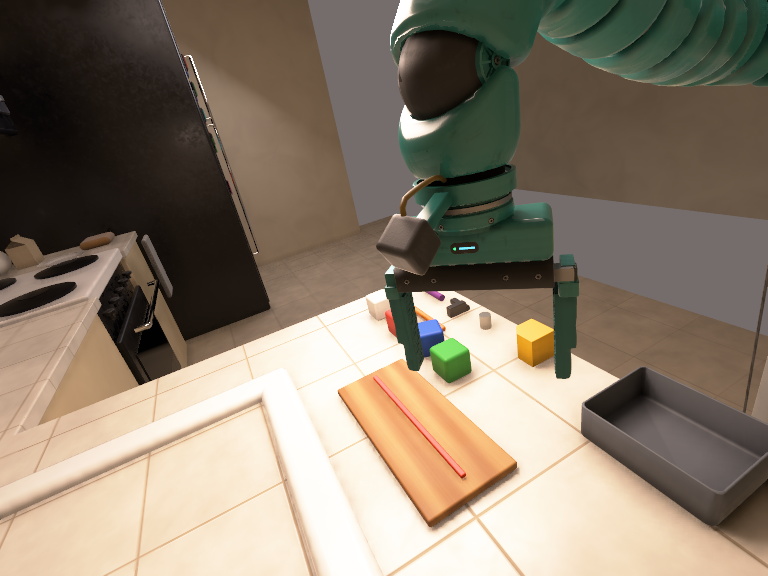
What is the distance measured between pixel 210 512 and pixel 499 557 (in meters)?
0.357

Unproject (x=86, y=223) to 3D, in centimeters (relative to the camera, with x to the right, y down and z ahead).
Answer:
(-190.7, -41.4, 248.2)

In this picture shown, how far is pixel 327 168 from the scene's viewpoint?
4.273 metres

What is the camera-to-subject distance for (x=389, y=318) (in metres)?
0.772

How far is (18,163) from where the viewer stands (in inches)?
88.78

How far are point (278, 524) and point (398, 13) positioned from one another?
20.55 inches

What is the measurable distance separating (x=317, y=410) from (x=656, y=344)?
1966 mm

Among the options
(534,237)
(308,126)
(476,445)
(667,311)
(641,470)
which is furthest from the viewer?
(308,126)

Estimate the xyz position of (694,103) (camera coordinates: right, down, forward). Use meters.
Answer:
(2.461, -1.462, 3.068)

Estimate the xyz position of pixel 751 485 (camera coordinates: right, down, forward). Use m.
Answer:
(0.361, 0.194, 0.381)

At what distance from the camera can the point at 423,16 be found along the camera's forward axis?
8.13 inches

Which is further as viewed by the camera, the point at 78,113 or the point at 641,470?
the point at 78,113

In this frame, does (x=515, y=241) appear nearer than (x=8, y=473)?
Yes

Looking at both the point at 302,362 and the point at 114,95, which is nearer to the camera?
the point at 302,362

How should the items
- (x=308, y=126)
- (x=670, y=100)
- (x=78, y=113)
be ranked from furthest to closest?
(x=308, y=126)
(x=670, y=100)
(x=78, y=113)

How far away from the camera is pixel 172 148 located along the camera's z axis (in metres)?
2.561

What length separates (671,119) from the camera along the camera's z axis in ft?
10.656

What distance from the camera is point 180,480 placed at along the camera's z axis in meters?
0.556

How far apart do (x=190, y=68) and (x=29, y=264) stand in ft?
7.441

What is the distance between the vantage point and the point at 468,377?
635 millimetres

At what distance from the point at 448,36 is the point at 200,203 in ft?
9.480

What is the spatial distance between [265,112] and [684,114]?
145.68 inches

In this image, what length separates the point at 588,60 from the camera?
37.8 centimetres
